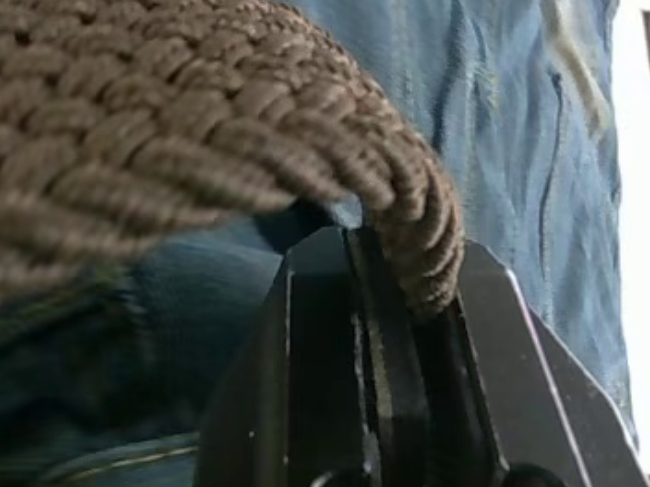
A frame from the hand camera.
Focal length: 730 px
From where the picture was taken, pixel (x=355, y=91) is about 6.5 centimetres away.
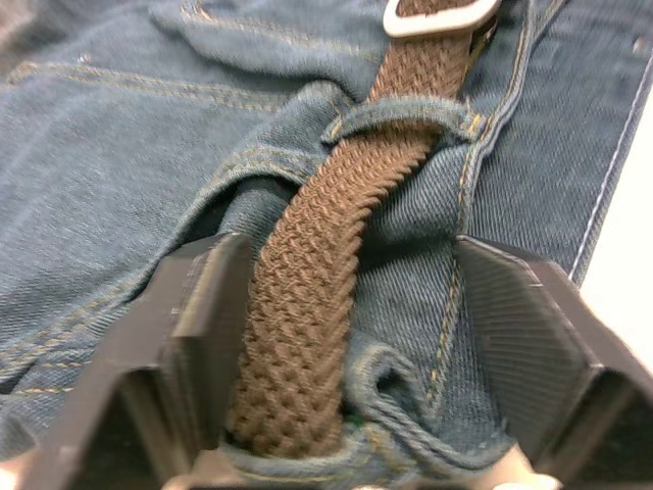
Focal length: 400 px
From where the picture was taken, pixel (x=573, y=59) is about 13.8 centimetres away.
